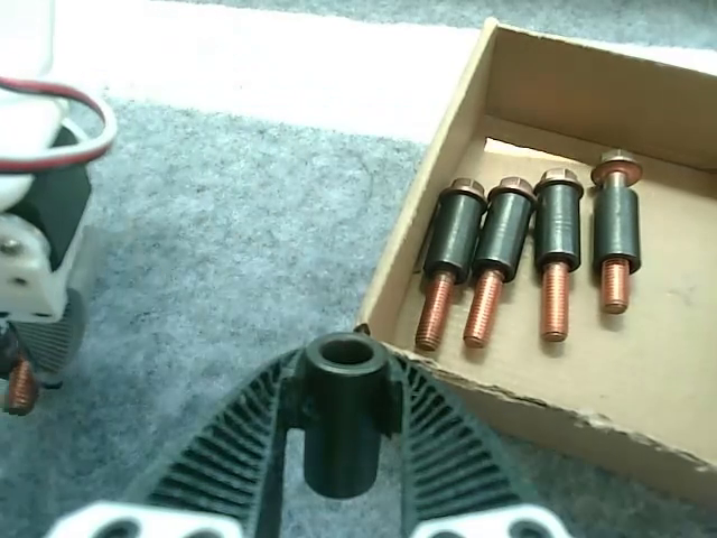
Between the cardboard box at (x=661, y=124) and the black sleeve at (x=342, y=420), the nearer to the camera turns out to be the black sleeve.
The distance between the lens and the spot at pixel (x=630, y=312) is 0.20 m.
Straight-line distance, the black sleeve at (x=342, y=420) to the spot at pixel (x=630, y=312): 0.14 m.
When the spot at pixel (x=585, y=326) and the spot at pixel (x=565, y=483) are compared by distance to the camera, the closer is the spot at pixel (x=565, y=483).
